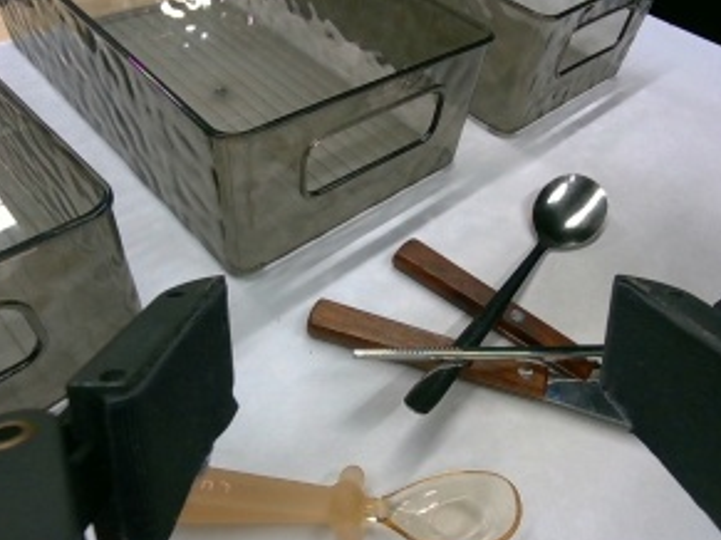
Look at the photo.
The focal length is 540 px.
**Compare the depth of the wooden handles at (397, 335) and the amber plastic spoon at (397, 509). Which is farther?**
I'd go with the wooden handles.

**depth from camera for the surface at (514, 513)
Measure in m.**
That's 0.184m.

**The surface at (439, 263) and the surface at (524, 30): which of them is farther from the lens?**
The surface at (524, 30), by depth.

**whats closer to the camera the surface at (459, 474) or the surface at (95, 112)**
the surface at (459, 474)

